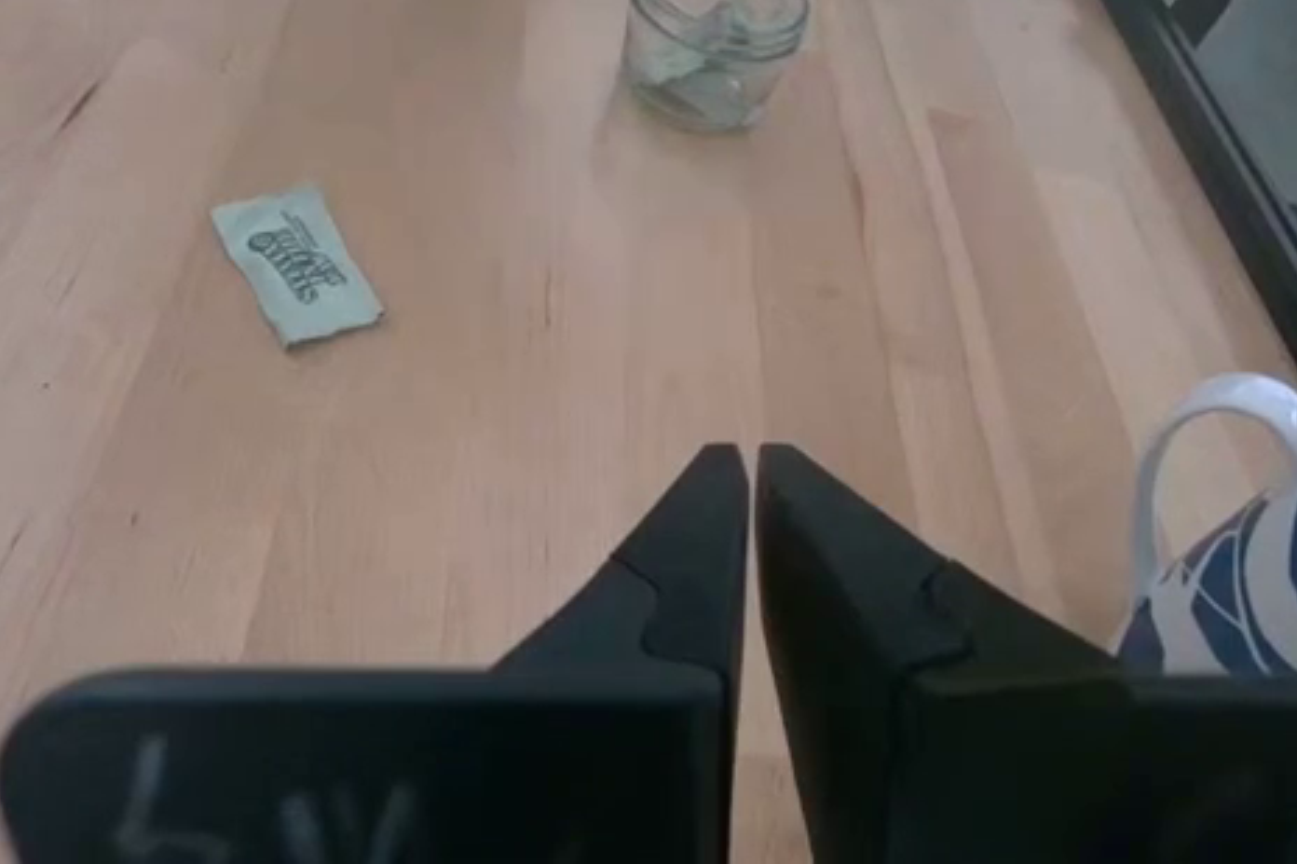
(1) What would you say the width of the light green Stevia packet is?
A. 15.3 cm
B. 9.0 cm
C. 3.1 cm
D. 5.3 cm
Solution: C. 3.1 cm
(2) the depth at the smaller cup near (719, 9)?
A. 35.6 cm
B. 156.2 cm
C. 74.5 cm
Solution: A. 35.6 cm
